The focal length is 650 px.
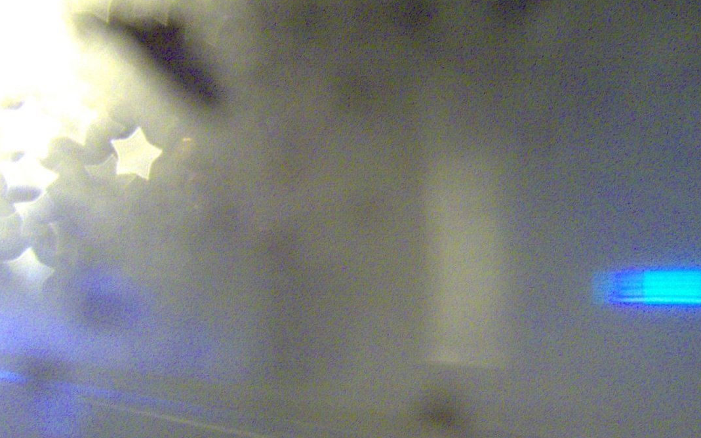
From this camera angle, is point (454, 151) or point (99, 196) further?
point (99, 196)

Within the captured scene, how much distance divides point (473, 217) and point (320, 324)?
2748 mm

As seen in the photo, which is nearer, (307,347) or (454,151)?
(454,151)

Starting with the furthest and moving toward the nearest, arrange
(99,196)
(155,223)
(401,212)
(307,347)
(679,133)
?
(99,196), (155,223), (307,347), (401,212), (679,133)

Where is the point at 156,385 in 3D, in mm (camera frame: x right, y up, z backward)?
(-3001, -2493, -9826)

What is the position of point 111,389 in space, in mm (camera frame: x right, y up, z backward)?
(-3998, -2760, -10609)

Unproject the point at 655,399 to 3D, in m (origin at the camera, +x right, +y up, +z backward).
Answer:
(2.58, -1.49, -5.52)

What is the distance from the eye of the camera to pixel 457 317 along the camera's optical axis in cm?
690

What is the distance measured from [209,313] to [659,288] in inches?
242

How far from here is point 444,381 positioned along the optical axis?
680 cm

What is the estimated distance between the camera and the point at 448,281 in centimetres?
707

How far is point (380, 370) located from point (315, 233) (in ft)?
6.46

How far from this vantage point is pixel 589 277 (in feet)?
20.1

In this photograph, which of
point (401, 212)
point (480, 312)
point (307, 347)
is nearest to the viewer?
point (480, 312)

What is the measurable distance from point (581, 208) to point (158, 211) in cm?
678

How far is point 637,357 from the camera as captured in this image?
571cm

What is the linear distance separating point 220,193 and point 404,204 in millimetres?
3249

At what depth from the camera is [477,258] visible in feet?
22.6

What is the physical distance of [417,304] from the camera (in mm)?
7281

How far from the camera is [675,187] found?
18.8 ft

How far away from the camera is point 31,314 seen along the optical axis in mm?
13239

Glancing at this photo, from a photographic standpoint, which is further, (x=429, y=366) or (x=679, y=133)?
(x=429, y=366)

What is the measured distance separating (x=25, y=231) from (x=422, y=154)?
975 cm
